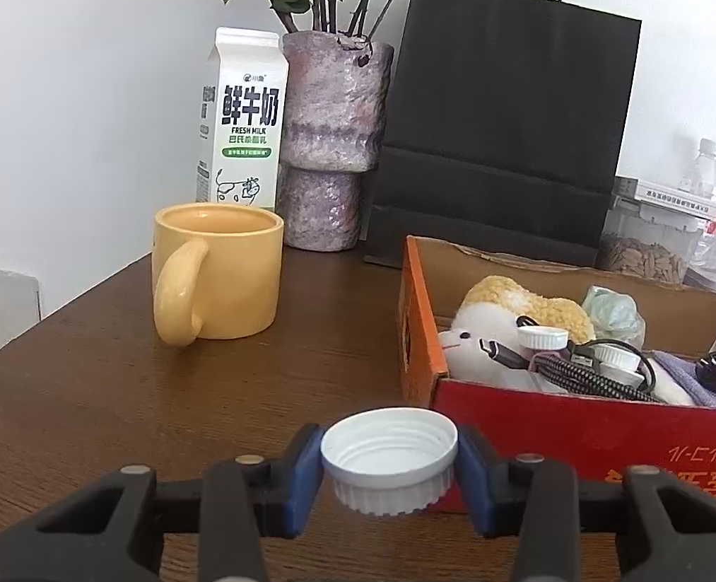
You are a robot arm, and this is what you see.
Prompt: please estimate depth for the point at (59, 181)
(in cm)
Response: 72.4 cm.

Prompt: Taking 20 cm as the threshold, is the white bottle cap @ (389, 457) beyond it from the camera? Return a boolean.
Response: false

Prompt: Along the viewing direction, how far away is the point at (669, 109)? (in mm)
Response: About 579 mm from the camera.

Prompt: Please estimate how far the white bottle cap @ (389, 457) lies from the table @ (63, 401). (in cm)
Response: Roughly 22.1 cm.

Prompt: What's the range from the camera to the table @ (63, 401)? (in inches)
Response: I'd estimate 10.3 in.

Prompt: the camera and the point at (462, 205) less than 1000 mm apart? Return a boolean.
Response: true

